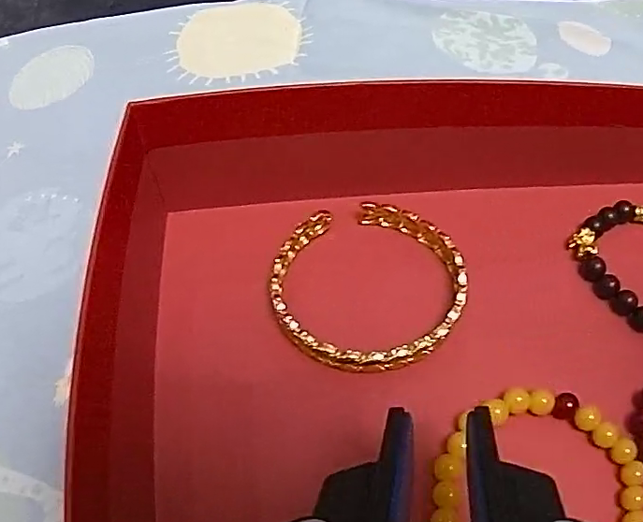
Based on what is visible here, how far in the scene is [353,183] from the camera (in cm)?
19.0

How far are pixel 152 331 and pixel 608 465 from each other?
5.41 inches

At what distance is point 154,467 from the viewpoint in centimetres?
14.6

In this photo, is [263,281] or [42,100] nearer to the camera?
[263,281]

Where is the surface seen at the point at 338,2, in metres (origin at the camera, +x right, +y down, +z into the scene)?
(0.004, -0.131, 0.274)

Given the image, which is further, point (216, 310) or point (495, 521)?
point (216, 310)

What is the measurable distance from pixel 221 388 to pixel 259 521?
3.9 centimetres

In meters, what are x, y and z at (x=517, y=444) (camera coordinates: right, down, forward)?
(0.052, 0.051, 0.145)

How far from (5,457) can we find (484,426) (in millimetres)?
139

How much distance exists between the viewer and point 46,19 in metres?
0.62

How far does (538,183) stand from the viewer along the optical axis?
195mm

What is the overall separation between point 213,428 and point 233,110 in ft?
0.29

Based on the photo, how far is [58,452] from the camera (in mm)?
150

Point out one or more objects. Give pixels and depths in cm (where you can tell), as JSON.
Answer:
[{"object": "gold bangle", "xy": [369, 293]}, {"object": "shallow red box", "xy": [438, 100], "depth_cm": 16.5}, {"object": "yellow bead bracelet", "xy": [611, 444]}]

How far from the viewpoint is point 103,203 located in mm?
137

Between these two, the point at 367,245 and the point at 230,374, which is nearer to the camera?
the point at 230,374

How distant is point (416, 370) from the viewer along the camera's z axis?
0.16 metres

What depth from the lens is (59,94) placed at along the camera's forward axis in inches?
9.57
